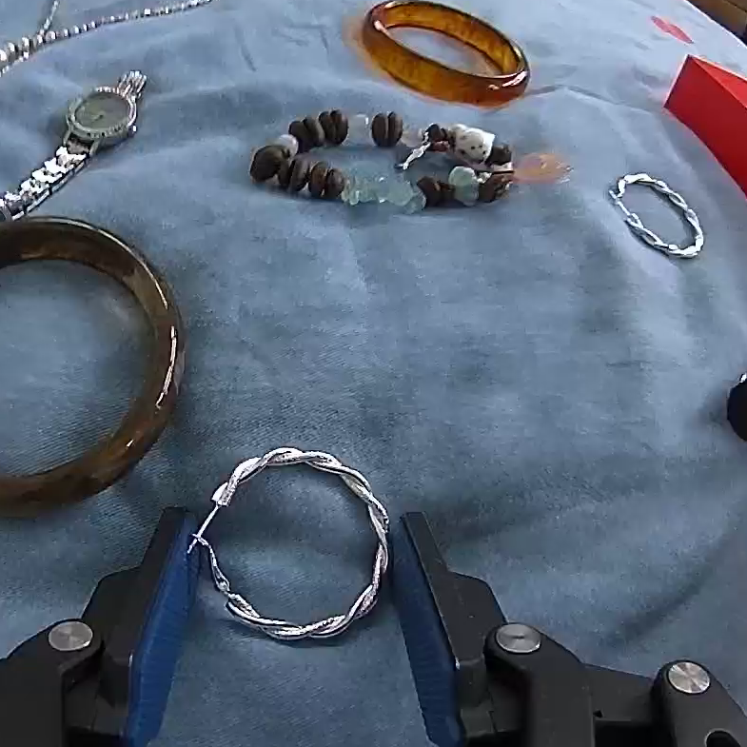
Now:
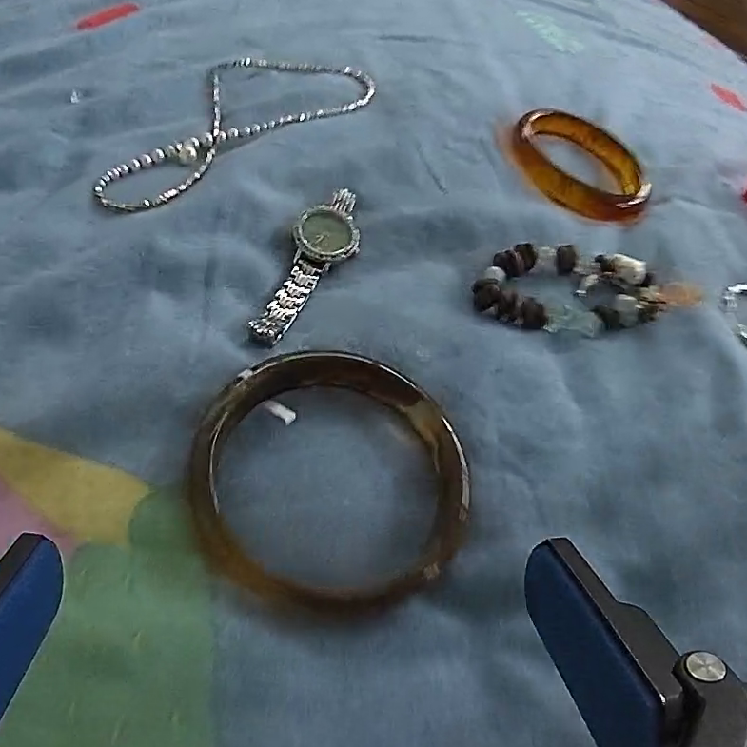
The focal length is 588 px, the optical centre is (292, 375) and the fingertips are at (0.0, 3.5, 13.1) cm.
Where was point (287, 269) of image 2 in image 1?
[53, 150]
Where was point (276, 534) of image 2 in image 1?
out of view
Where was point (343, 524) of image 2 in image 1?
[26, 406]
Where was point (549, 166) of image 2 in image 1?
[398, 48]
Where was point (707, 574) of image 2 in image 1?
[540, 514]
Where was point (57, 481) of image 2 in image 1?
out of view
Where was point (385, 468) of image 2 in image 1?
[92, 347]
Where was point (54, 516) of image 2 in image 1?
out of view
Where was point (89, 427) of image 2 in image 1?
out of view
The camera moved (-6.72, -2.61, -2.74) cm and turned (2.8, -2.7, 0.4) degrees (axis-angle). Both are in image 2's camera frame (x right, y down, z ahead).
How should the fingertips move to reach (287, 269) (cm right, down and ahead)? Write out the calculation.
Match in image 1: (53, 150)
Lens distortion: too large to triangulate
Depth ≈ 19.7 cm
Right of the camera = (x - centre x) · depth / focal length = (287 - 292) · 19.7 / 588 = -0.2 cm
Down from the camera = (y - centre y) · depth / focal length = (269 - 375) · 19.7 / 588 = -3.6 cm
From the fingertips = (right, down, depth) - fingertips = (-0.2, -3.6, 19.7) - (0.0, 3.5, 13.1) = (-0.2, -7.1, 6.6) cm
Is that point where the fingertips would close? no
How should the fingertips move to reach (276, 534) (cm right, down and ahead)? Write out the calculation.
Match in image 1: out of view, so can't triangulate
Depth ≈ 14.6 cm
Right of the camera ≈ -0.4 cm
Down from the camera ≈ 4.1 cm
From the fingertips = (right, down, depth) - fingertips = (-0.4, 4.1, 14.6) - (0.0, 3.5, 13.1) = (-0.4, 0.6, 1.5) cm
Is that point where the fingertips would close? maybe
